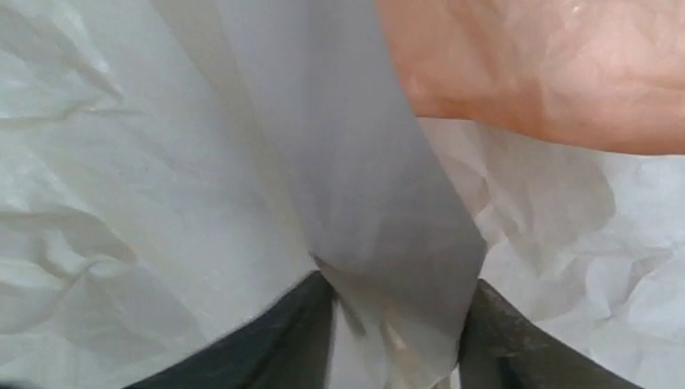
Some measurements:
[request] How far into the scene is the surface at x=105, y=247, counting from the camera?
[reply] 170 mm
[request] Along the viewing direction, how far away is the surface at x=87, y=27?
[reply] 155 mm
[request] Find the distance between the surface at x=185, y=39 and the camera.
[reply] 154 mm
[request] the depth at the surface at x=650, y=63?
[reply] 148 mm
